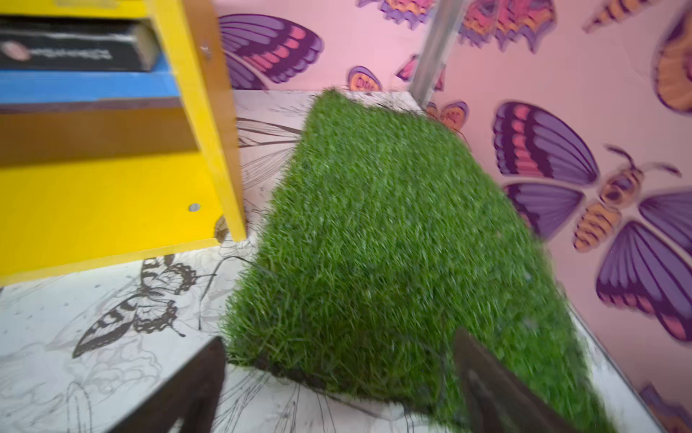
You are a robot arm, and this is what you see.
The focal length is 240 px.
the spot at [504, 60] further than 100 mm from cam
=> Yes.
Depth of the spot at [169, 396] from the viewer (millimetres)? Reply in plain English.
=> Seen from the camera, the spot at [169, 396] lies at a depth of 66 mm.
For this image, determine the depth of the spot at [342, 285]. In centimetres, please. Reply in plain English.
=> The depth of the spot at [342, 285] is 18.2 cm.
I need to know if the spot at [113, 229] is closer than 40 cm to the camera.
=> Yes.
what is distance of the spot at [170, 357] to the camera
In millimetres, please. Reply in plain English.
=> The distance between the lens and the spot at [170, 357] is 168 mm.
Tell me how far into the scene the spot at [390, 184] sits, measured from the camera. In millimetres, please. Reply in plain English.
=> Looking through the camera, the spot at [390, 184] is about 255 mm away.
